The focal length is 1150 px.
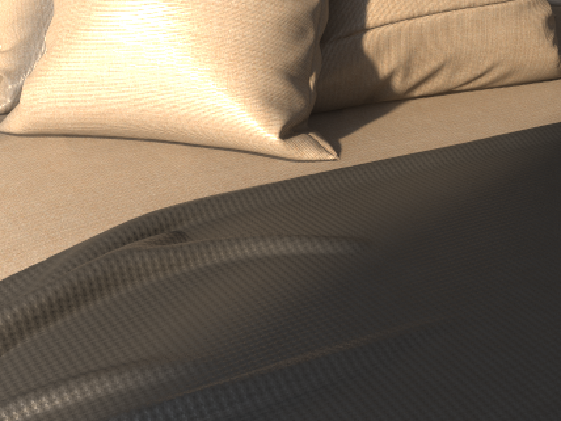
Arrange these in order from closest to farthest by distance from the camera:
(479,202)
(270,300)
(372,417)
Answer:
(372,417)
(270,300)
(479,202)

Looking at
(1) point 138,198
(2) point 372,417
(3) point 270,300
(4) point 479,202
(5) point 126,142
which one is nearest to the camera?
(2) point 372,417

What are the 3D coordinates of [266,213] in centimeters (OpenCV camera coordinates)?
(-2, 0, 138)

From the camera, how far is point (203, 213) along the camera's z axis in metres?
1.37

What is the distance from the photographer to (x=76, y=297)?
1.20 m

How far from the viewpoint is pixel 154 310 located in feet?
3.89

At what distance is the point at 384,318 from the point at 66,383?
0.99 ft

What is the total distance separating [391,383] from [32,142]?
0.89 meters

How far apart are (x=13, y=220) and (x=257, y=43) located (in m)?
0.40

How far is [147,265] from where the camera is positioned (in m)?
1.24

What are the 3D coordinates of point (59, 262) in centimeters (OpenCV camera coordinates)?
(-24, 6, 128)

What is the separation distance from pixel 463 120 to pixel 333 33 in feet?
0.79

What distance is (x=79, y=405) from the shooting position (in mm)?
1057

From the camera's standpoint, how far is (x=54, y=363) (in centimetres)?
113

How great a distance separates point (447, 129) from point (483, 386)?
78 centimetres

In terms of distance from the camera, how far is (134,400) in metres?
1.05

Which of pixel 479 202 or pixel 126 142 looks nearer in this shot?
pixel 479 202

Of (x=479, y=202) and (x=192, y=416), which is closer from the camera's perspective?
(x=192, y=416)

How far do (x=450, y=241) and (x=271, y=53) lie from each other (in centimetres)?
46

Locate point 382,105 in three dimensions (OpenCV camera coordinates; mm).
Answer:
(165, -170, 1858)

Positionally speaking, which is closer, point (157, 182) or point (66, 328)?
point (66, 328)

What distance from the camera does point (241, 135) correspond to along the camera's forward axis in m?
1.60

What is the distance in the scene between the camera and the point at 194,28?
5.25 feet
